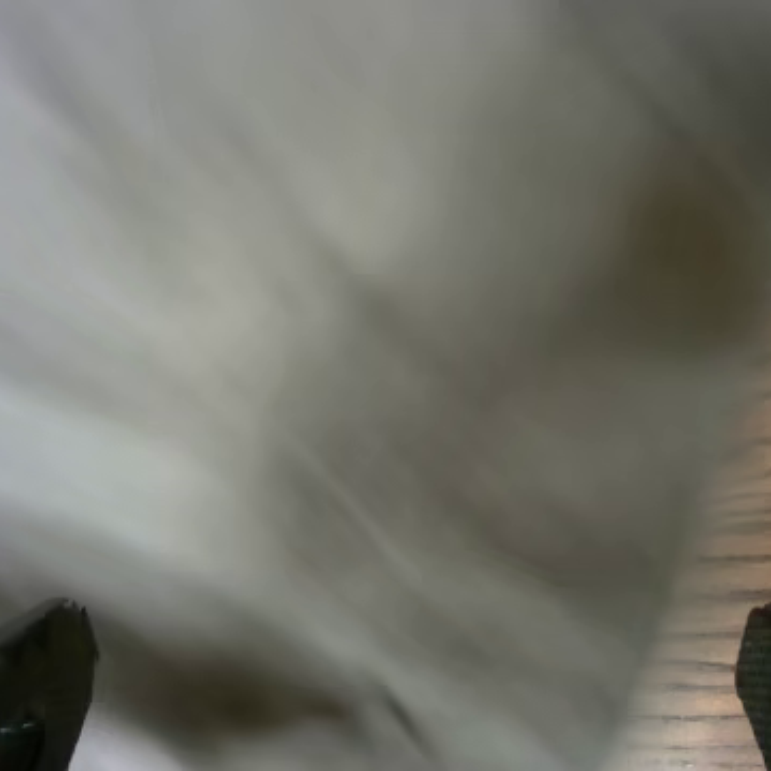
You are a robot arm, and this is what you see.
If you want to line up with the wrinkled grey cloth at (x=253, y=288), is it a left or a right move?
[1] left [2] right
[1] left
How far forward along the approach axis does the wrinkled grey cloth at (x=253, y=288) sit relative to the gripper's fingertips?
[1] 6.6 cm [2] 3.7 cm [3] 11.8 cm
[1] 6.6 cm
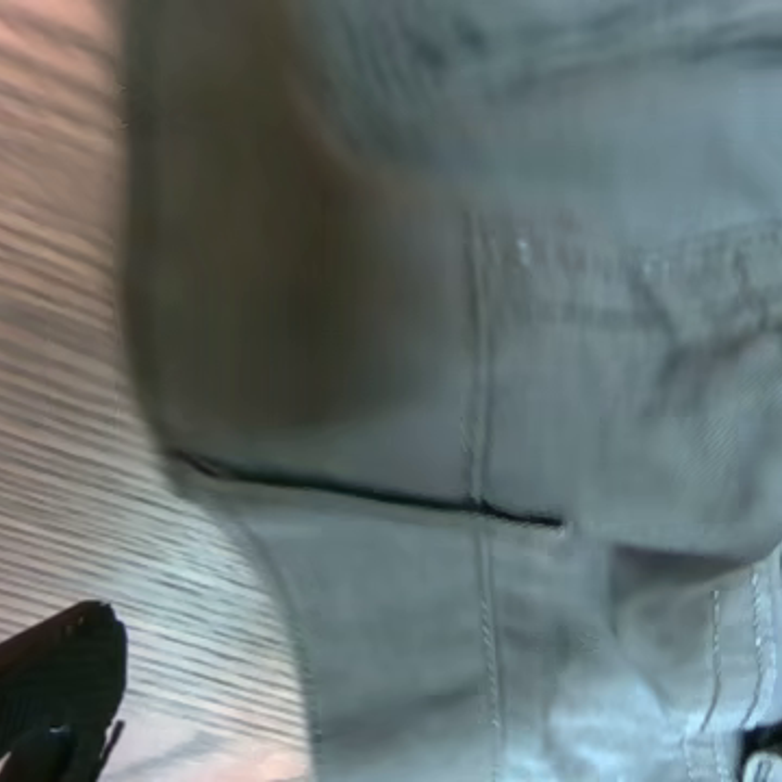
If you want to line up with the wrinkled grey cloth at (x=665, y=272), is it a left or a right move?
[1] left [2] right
[2] right
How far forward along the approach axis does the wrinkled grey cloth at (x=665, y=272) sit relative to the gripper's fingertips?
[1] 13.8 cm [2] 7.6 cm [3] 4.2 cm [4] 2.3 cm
[2] 7.6 cm
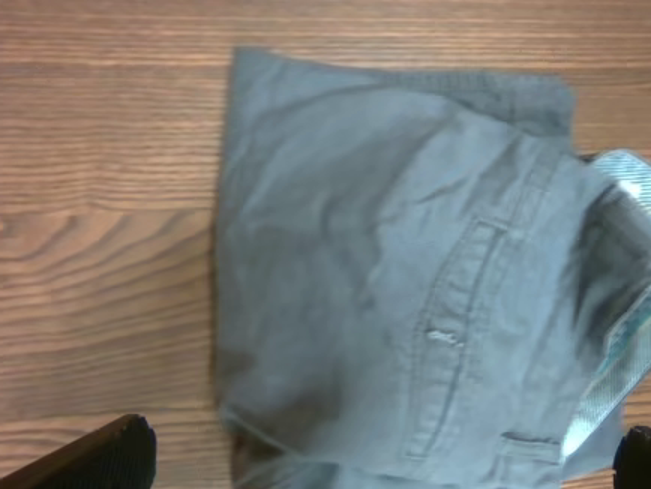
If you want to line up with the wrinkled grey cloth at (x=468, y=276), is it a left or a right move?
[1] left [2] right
[2] right
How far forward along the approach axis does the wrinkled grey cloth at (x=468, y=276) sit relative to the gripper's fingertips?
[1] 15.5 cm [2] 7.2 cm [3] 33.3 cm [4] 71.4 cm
[1] 15.5 cm
